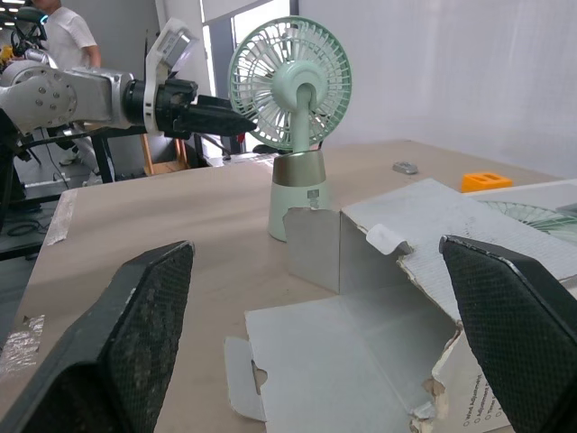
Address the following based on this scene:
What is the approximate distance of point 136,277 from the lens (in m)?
0.070

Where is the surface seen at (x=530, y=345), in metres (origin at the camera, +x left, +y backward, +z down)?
(-0.046, -0.066, 0.024)

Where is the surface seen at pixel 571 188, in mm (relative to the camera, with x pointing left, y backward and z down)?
(-245, -299, -27)

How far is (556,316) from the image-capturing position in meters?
0.062

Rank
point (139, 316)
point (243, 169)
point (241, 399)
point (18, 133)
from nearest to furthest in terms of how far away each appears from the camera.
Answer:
1. point (139, 316)
2. point (241, 399)
3. point (18, 133)
4. point (243, 169)

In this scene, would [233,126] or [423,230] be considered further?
[233,126]

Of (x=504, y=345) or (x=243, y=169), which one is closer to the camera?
(x=504, y=345)

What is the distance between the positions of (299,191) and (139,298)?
0.351 meters

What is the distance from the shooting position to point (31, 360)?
25.6cm

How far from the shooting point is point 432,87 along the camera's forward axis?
904 millimetres

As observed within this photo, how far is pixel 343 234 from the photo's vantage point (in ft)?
0.969

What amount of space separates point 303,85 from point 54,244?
13.60 inches

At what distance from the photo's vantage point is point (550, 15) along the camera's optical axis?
0.647 meters

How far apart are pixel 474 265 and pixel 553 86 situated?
2.602ft

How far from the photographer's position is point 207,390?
0.224 m

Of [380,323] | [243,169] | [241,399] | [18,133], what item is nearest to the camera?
[241,399]

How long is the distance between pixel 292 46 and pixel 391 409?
0.348 metres

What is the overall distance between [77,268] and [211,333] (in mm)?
194

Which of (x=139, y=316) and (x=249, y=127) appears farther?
(x=249, y=127)

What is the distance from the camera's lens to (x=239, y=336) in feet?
0.888

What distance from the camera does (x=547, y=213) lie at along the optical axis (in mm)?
254

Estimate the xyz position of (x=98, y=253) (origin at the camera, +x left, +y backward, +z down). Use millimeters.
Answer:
(213, -402, 38)

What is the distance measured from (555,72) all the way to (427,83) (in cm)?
30.5
